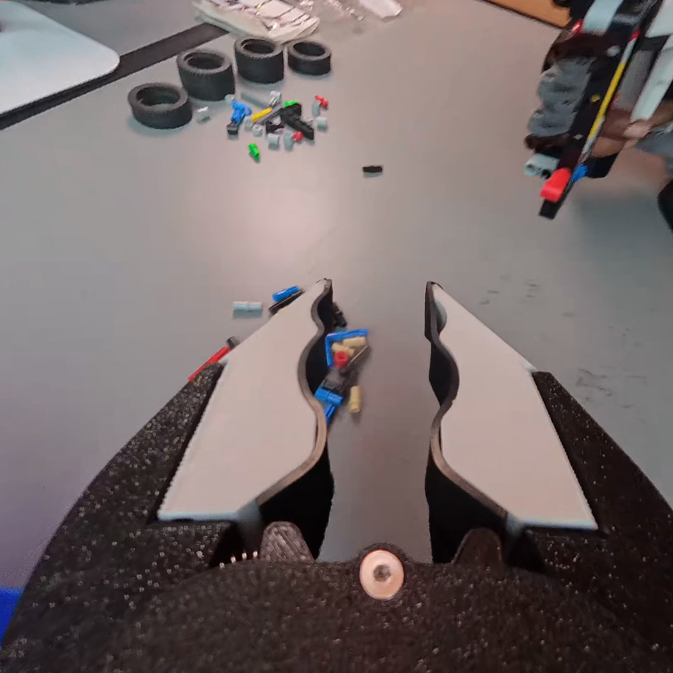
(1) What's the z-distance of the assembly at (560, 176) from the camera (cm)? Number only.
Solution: 15.7
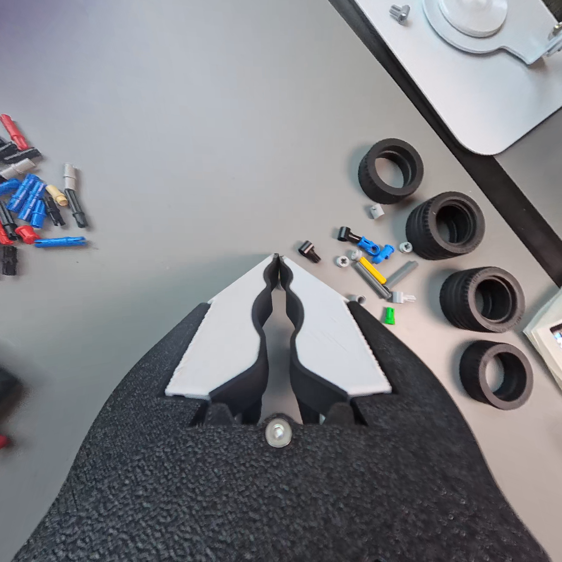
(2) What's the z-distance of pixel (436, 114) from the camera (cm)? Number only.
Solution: 18.8
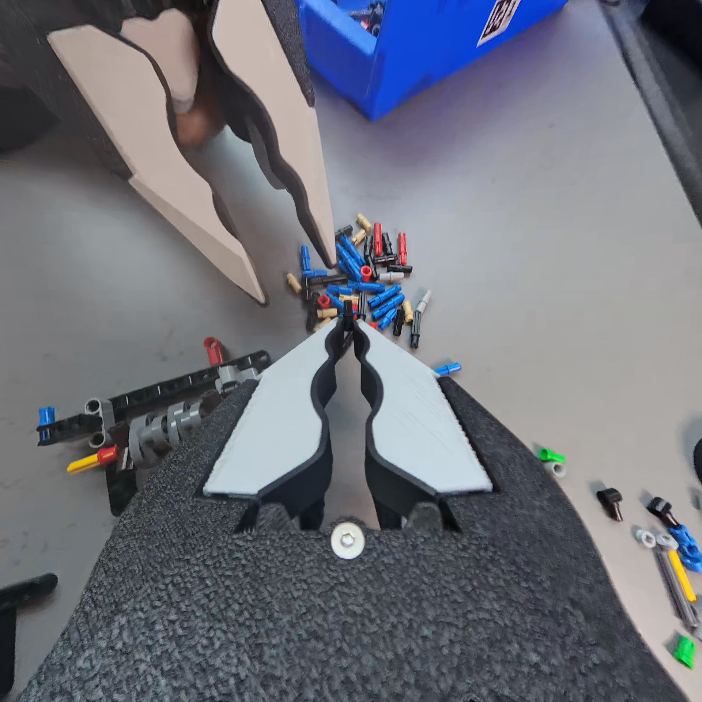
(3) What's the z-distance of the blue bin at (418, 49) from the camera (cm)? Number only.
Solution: 19.3
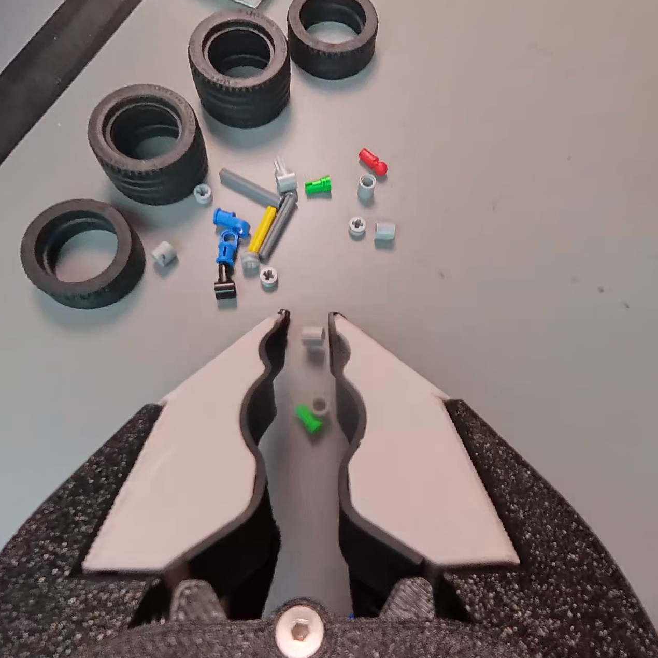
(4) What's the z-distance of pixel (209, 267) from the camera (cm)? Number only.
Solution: 17.9
